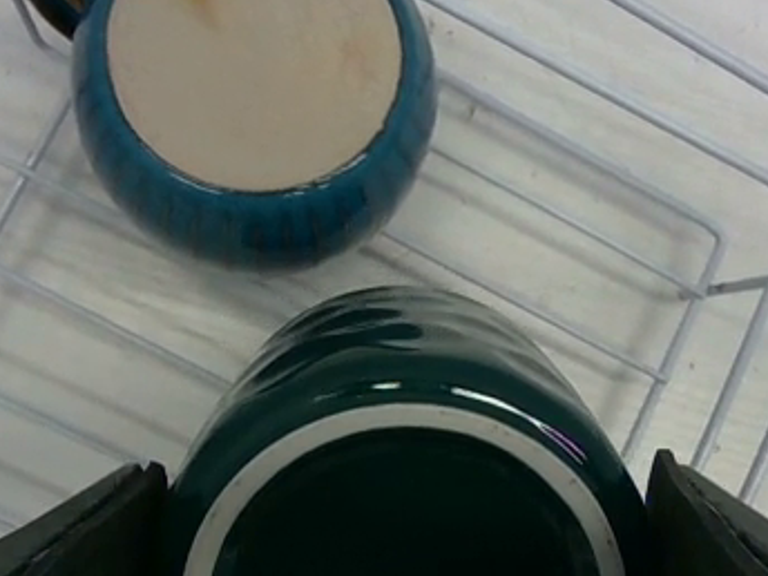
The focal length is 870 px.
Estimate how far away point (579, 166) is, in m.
0.283
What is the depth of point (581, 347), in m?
0.279
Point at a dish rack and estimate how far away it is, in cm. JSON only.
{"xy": [742, 240], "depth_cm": 28.9}
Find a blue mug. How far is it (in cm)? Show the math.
Position in the image: (255, 90)
Opposite edges: (80, 136), (411, 2)
Apparent size = √((411 - 80)² + (136 - 2)²) = 357 px
Real size ≈ 7.8 cm
Distance = focal length · real size / apparent size = 870 · 7.8 / 357 = 19.0 cm
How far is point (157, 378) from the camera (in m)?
0.261
